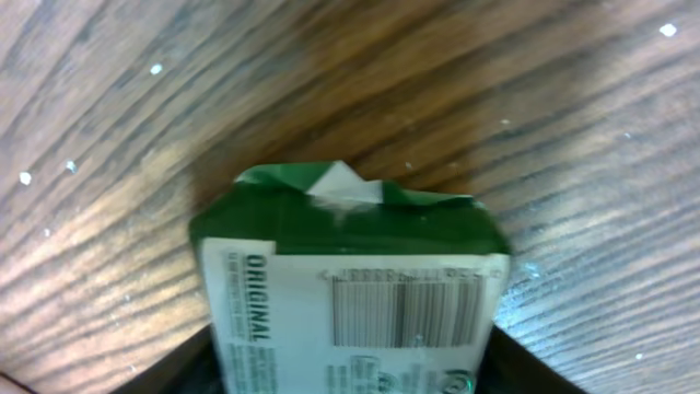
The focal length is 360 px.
What's the 3D distance the spot at pixel (x=253, y=118) to the spot at pixel (x=205, y=321) in centimeters? Answer in JSON.
Answer:
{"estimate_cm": 6.5}
What's the 3D distance the spot at pixel (x=489, y=360) to the spot at pixel (x=668, y=327) in centimeters? Answer in JSON.
Answer:
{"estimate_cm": 6.0}
What's the 3D distance the spot at pixel (x=426, y=204) to the spot at pixel (x=560, y=24) in centimeters? Answer in JSON.
Answer:
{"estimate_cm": 4.1}
Check whether the distance from the camera to the spot at pixel (x=489, y=360) exceeds 5 centimetres. Answer in JSON.
Answer:
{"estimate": true}
Which one is farther, camera-wise: the spot at pixel (x=560, y=24) or the spot at pixel (x=668, y=327)? Answer in JSON.
Answer:
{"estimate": "spot at pixel (x=668, y=327)"}
Between the spot at pixel (x=205, y=321) and the spot at pixel (x=253, y=118), which is at greater depth? Answer in JSON.
Answer:
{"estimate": "spot at pixel (x=205, y=321)"}
From where this photo was taken, how far away is the spot at pixel (x=89, y=113) in centimeters? Answer in JSON.
Answer:
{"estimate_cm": 7.7}
How far does the camera sit from the spot at pixel (x=426, y=204) in centimeters? Answer in JSON.
Answer:
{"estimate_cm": 7.8}
